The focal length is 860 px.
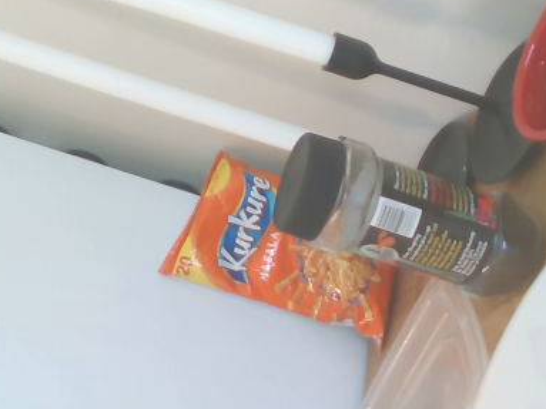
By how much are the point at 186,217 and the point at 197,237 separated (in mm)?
46

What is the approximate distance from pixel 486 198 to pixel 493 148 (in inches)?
4.18

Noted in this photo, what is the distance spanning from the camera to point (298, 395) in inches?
29.10

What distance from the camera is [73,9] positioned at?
0.721 meters

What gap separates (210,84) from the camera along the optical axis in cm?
76.5

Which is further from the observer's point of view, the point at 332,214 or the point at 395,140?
the point at 395,140

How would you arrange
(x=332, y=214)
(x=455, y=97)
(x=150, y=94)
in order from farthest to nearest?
(x=150, y=94), (x=455, y=97), (x=332, y=214)

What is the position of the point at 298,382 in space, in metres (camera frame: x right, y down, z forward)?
(0.021, 0.151, 0.746)

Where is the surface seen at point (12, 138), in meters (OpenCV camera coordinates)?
(-0.245, -0.061, 0.798)

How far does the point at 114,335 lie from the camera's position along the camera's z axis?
0.720 m

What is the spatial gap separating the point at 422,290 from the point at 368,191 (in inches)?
8.17

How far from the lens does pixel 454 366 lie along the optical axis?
59.3cm

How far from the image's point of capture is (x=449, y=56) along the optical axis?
27.49 inches

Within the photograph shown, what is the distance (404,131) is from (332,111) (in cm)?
6.5

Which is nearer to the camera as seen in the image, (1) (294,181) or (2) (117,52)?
(1) (294,181)

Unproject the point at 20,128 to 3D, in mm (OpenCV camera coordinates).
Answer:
(-255, -76, 859)

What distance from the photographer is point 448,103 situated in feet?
2.426

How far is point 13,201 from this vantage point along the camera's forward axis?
2.503 ft

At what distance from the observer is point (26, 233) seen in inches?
29.52

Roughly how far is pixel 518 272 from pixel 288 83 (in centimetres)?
29.0

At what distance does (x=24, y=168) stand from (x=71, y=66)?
0.432 feet

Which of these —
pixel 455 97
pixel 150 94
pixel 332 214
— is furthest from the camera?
pixel 150 94
